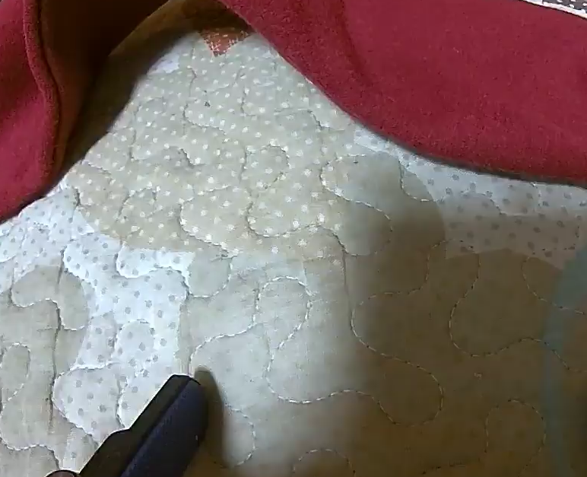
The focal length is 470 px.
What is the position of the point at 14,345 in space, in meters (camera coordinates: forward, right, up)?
(0.112, -0.079, -0.028)

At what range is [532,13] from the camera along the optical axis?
0.126 meters

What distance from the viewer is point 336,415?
92 millimetres

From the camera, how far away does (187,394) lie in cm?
9.2

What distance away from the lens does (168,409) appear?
0.282 ft

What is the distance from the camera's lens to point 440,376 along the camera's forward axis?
3.58 inches

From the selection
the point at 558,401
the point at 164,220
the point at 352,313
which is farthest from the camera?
the point at 164,220

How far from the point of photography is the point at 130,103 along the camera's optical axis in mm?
163

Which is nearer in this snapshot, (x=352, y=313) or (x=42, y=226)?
(x=352, y=313)

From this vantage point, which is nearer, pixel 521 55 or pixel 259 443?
pixel 259 443

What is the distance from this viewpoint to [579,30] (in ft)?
0.387

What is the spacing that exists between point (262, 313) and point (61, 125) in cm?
10.8

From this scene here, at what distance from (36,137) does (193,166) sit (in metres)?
0.079

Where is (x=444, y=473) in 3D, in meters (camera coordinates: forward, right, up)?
(0.081, 0.028, -0.047)

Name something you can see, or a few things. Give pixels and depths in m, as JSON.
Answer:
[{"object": "quilted bedcover", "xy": [316, 319], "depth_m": 0.103}]

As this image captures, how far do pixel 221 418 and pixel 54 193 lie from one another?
0.325ft

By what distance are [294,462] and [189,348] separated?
1.42 inches

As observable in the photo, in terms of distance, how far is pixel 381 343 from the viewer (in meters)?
0.098
